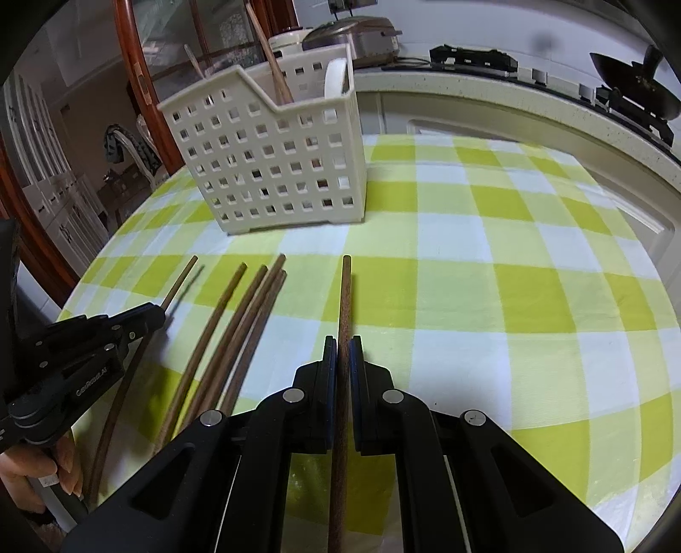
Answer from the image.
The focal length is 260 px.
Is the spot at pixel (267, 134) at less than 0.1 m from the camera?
nope

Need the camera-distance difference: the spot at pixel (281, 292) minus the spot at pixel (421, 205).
approx. -0.042 m

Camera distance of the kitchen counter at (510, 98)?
approx. 0.281 m

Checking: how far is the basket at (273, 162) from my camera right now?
approx. 0.181 m

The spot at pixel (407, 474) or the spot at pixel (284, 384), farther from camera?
the spot at pixel (284, 384)

